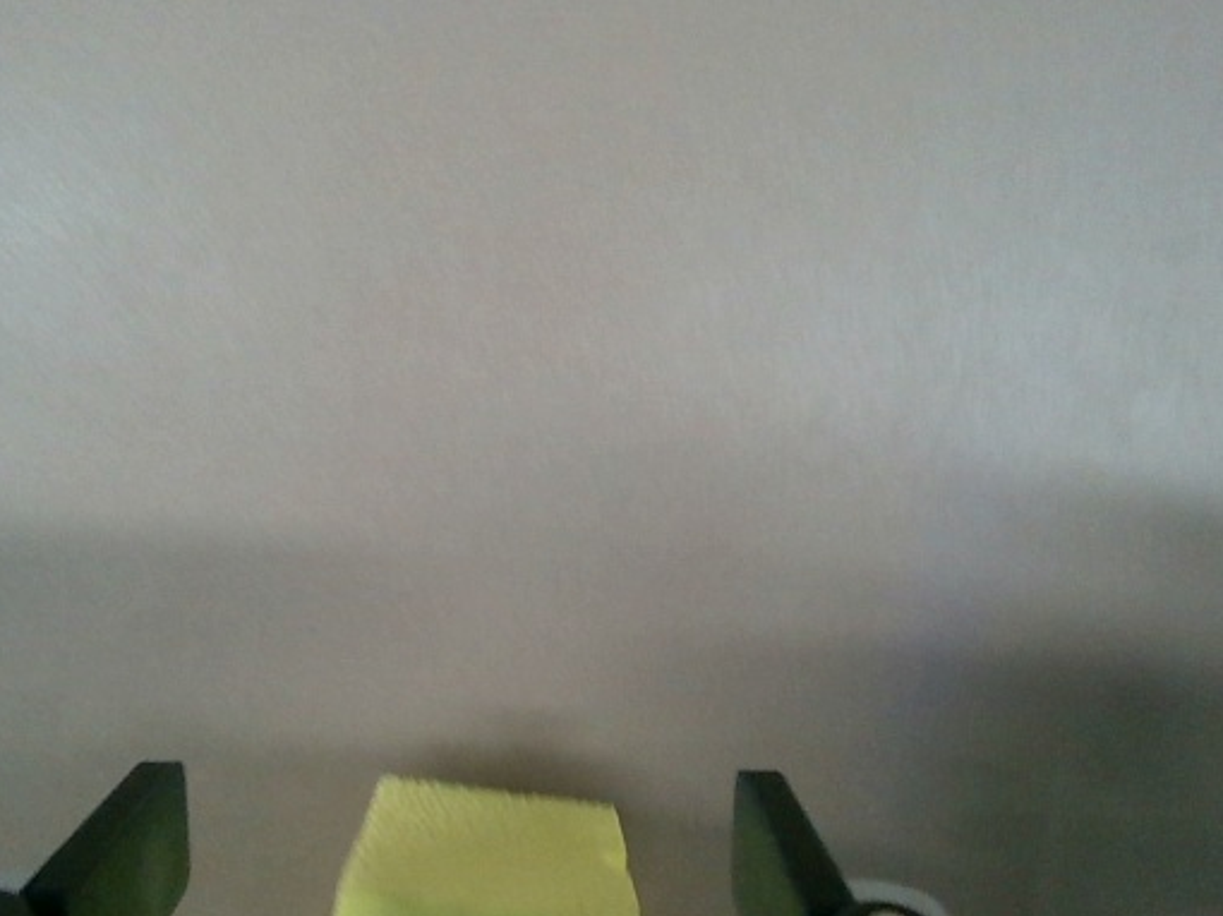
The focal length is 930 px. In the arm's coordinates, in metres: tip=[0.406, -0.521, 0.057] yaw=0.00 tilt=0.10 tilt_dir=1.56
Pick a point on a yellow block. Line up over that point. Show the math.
Yellow block: pixel (480, 907)
Spot straight below the gripper: (479, 722)
Offset right in the image ≈ 0.002 m
Offset up in the image ≈ -0.020 m
Image right, in the arm's axes = (cos(yaw), sin(yaw)) = (cos(0.00), sin(0.00)) = (1.000, 0.000)
Image up, in the arm's axes = (-sin(yaw), cos(yaw)) = (0.000, 1.000)
Move = offset right × image right + offset up × image up = 0.002 × (1.000, 0.000) + (-0.020) × (0.000, 1.000) = (0.002, -0.020) m
New position = tip + move = (0.406, -0.521) + (0.002, -0.020) = (0.408, -0.541) m
Distance to move = √(0.002² + (-0.020)²) = 0.02010 m
Lined up before moving (within 0.02 m)? 0.02010 ≥ 0.02, so no
